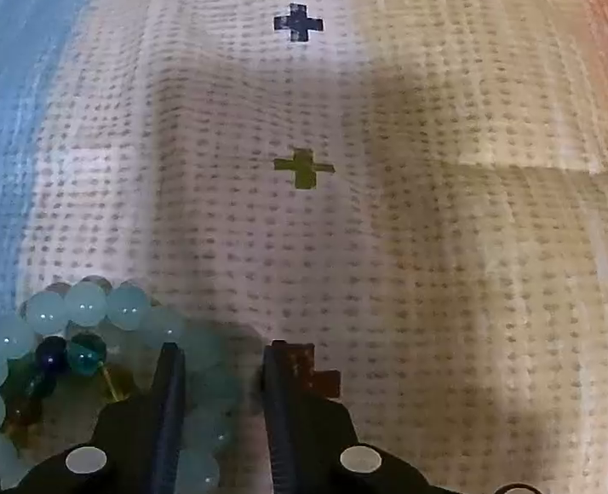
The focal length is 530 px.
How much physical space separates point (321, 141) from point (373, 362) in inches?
2.44

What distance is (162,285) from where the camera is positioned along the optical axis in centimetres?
12.8

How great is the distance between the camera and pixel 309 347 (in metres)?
0.12

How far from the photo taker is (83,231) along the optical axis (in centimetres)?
13.5

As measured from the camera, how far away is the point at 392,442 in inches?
4.41

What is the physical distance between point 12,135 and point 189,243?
76mm

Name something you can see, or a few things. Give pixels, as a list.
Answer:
- pale blue bead bracelet (81, 313)

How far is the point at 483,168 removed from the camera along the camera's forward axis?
0.14 m

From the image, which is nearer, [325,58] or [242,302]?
[242,302]

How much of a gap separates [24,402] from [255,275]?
0.218 ft

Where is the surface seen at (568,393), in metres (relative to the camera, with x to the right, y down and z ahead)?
(0.066, 0.036, 0.115)

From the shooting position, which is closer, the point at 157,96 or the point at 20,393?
the point at 20,393

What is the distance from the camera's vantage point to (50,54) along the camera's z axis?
0.535ft

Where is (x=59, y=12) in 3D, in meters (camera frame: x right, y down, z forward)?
(-0.092, -0.092, 0.172)

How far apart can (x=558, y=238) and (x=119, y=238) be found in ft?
0.39

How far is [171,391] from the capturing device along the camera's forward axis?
0.10 meters

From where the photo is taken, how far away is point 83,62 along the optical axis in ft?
0.53

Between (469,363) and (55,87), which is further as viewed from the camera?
(55,87)
